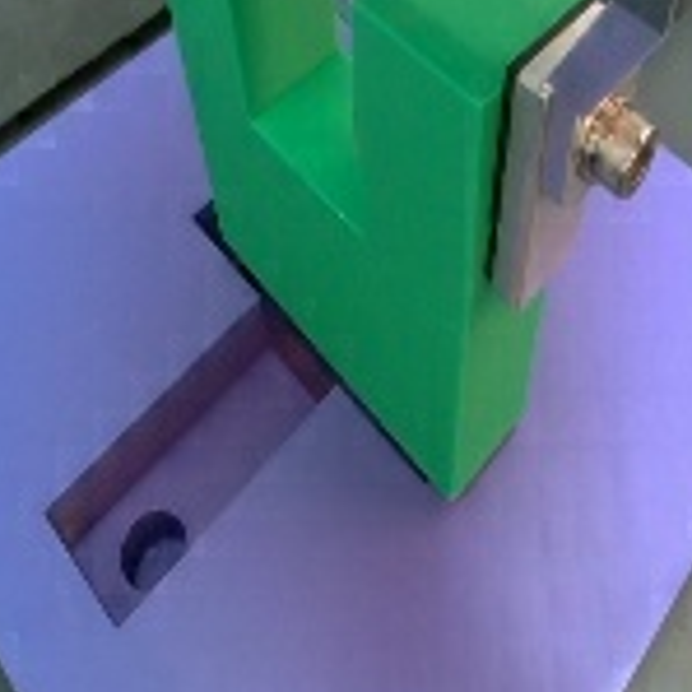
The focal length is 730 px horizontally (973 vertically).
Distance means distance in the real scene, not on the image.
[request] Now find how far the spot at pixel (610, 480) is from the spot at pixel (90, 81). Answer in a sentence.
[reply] That's roughly 275 mm.
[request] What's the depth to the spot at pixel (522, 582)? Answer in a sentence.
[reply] The camera is 184 mm from the spot at pixel (522, 582).
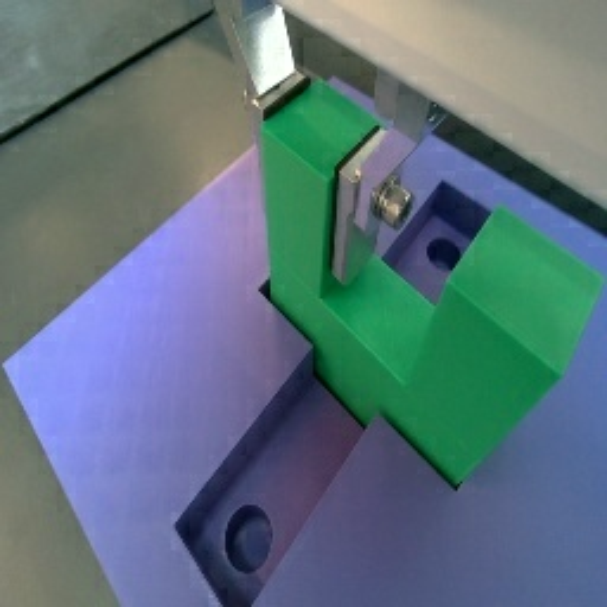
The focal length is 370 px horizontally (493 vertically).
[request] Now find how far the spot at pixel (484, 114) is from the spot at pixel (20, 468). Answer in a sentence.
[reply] That's roughly 242 mm.
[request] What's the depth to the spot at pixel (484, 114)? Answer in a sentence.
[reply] The camera is 68 mm from the spot at pixel (484, 114).
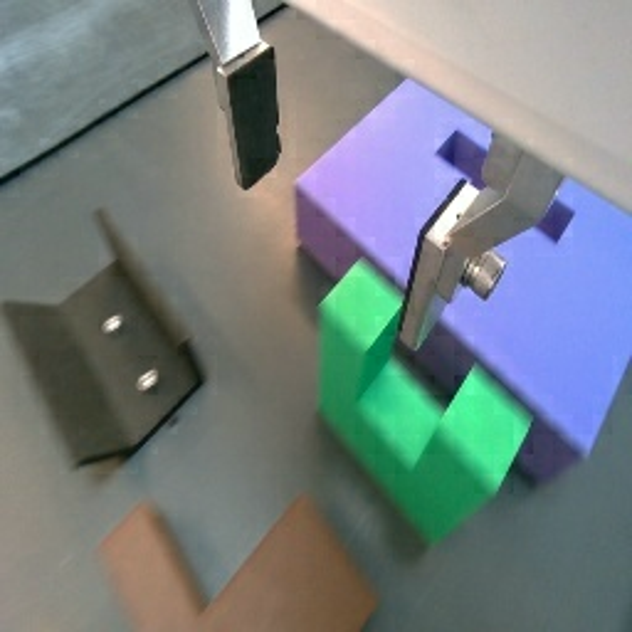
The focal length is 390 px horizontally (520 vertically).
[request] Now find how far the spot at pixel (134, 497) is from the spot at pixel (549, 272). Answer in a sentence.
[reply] That's roughly 299 mm.
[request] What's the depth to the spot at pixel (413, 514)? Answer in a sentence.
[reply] The camera is 236 mm from the spot at pixel (413, 514).
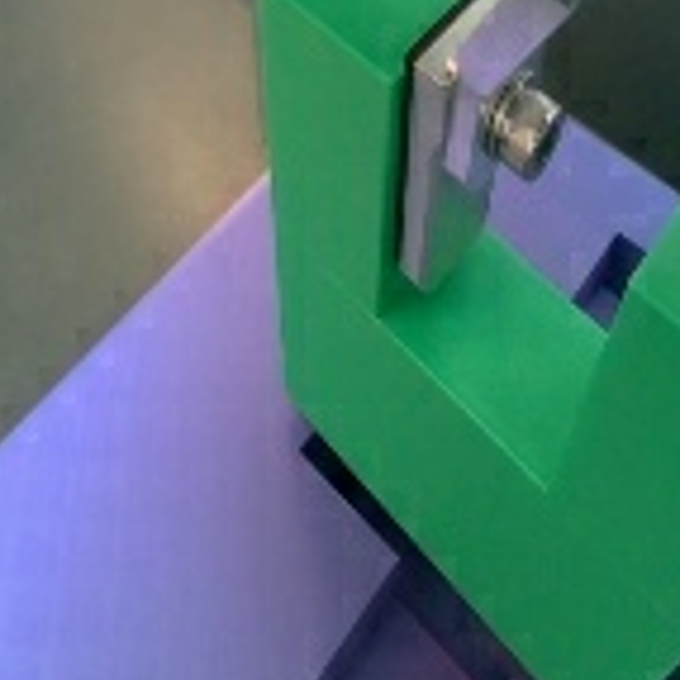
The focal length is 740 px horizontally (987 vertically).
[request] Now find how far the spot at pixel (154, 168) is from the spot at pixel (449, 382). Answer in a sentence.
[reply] That's roughly 216 mm.
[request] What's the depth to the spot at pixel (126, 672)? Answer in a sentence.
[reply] The camera is 174 mm from the spot at pixel (126, 672).
